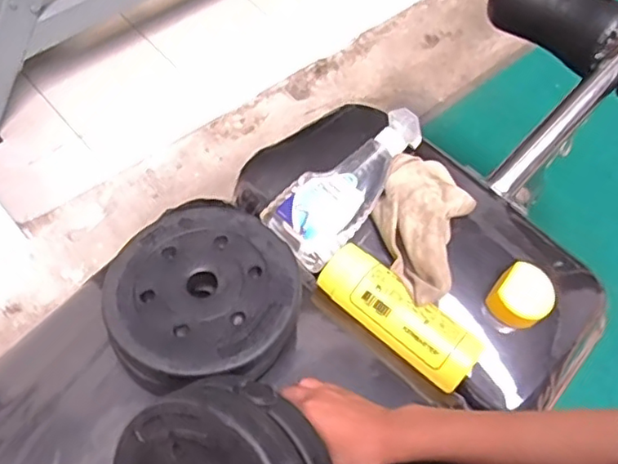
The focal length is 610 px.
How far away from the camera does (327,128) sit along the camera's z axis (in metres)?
0.811

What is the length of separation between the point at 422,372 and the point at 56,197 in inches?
63.49

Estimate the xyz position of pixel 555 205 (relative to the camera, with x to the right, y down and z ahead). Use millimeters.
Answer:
(601, -65, 1479)

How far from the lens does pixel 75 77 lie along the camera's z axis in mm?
2206

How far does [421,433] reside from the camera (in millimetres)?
475

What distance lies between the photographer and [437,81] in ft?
5.663

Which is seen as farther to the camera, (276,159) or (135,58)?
(135,58)

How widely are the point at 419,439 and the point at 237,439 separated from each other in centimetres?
14.3

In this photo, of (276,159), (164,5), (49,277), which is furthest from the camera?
(164,5)

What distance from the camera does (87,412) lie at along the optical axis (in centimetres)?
58.7

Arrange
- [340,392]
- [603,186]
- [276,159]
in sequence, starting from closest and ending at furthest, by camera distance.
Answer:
[340,392]
[276,159]
[603,186]

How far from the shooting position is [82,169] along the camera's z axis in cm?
199.4

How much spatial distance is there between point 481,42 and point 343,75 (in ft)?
1.391

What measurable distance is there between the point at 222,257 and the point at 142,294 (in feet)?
0.274

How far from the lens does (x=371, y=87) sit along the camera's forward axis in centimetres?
170.4

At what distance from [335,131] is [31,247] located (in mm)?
888

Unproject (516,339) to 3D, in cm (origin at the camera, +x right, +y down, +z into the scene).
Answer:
(23.3, 12.1, 68.4)

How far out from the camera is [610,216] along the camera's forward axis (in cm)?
148.3

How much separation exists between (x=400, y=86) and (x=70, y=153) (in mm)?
1052

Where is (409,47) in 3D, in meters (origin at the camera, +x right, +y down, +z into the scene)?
(0.297, -0.545, 1.809)

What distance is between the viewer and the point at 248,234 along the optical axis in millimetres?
626

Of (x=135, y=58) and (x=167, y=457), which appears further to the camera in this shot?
(x=135, y=58)

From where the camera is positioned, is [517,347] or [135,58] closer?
[517,347]
